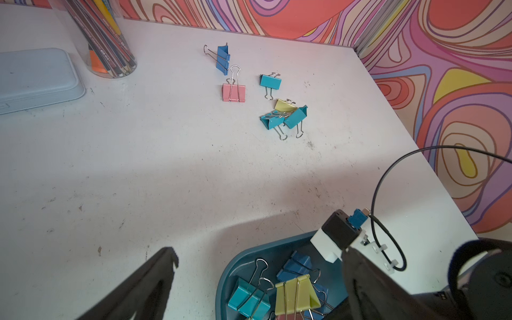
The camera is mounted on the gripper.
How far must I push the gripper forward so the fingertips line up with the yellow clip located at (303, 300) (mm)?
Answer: Roughly 58 millimetres ahead of the tips.
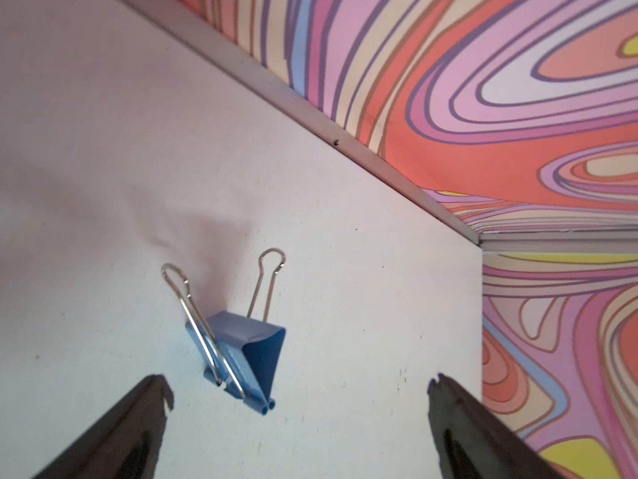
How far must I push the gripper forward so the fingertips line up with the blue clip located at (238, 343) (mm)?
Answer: Roughly 29 millimetres ahead of the tips.
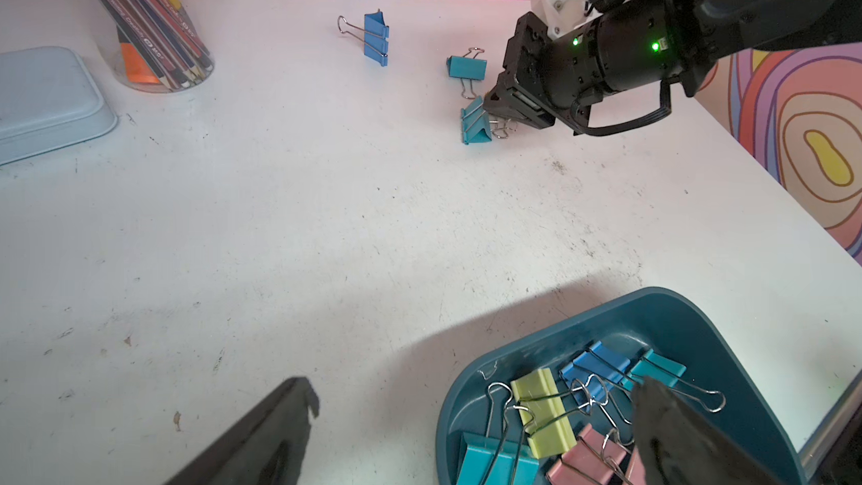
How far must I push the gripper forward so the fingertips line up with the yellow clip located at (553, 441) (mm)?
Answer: Roughly 80 millimetres ahead of the tips.
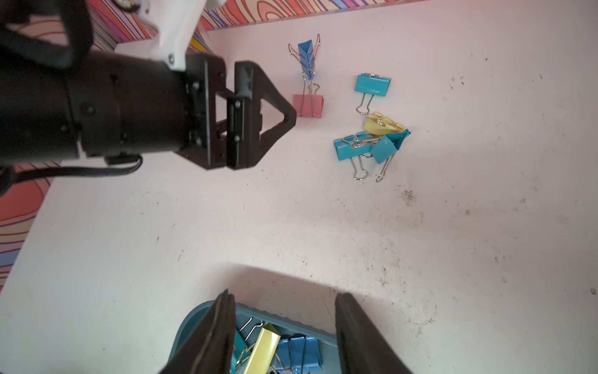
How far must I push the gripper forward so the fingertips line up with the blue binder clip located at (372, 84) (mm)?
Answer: Roughly 316 millimetres ahead of the tips.
